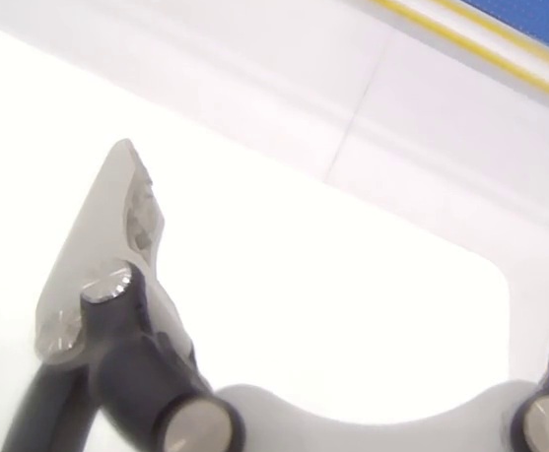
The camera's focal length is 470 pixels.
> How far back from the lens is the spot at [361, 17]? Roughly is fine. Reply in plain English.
Close to 6 ft.
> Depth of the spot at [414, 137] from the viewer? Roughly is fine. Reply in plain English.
Around 5 ft.
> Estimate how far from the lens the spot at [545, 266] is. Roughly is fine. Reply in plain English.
Maybe 4 ft.
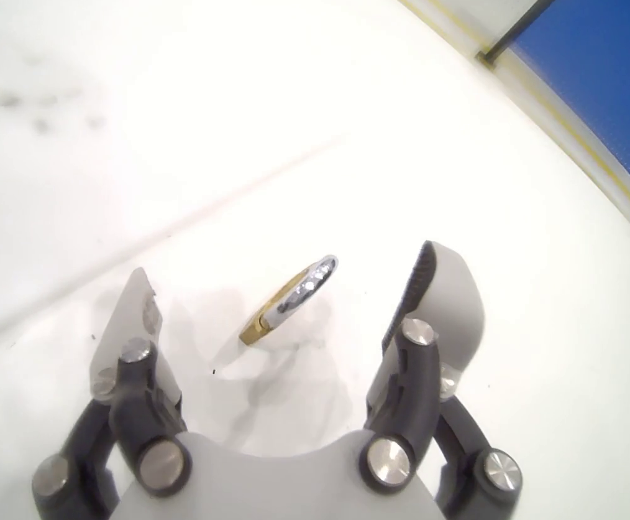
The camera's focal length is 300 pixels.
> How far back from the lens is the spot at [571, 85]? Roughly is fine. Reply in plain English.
Close to 5 ft.
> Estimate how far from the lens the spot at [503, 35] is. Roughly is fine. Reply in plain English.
Maybe 5 ft.
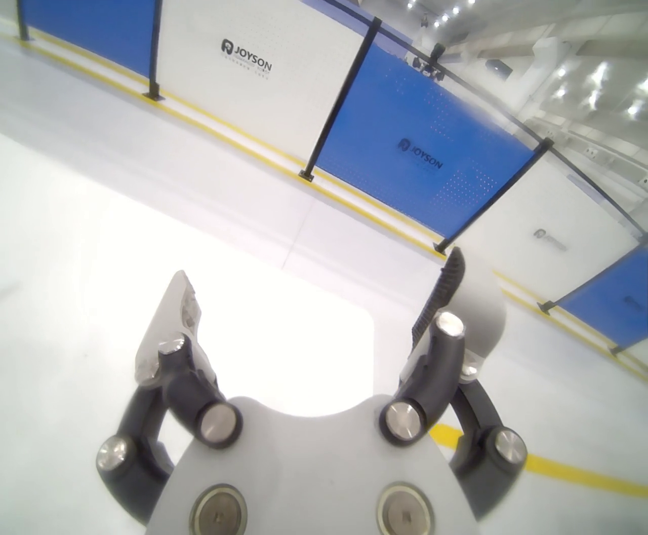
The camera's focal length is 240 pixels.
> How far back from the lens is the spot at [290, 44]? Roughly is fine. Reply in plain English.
Close to 5 ft.
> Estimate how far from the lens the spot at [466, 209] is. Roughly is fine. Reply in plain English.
Maybe 7 ft.
